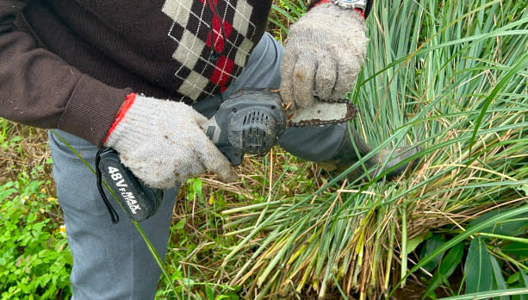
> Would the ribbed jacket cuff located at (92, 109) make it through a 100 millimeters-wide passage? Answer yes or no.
Yes
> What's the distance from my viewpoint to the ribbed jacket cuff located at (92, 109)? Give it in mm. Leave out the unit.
881
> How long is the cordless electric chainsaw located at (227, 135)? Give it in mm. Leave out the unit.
358
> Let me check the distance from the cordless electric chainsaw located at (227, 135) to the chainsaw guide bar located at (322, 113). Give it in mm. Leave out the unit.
164
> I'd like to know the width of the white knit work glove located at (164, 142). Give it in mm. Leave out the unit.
117
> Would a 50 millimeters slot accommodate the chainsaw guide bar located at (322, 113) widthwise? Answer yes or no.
Yes
